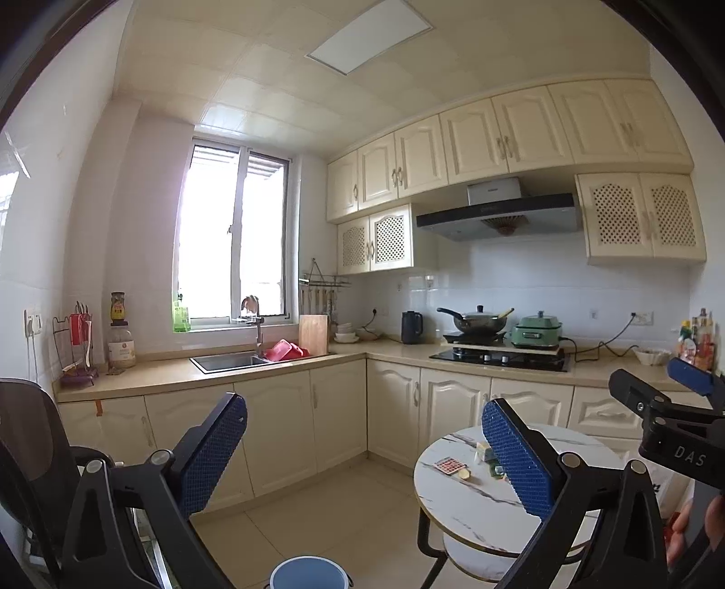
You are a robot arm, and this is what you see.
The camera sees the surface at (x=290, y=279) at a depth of 227 cm.
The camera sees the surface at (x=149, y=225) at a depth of 137 cm.
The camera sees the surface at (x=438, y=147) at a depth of 163 cm.
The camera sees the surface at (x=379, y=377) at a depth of 185 cm.
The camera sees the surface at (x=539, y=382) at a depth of 114 cm.
